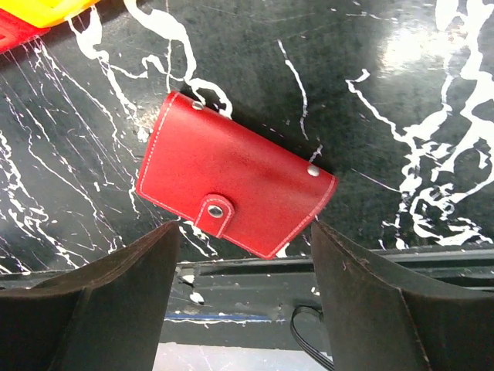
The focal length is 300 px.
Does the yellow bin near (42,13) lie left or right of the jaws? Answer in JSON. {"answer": "left"}
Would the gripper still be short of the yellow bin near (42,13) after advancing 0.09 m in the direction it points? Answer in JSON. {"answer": false}
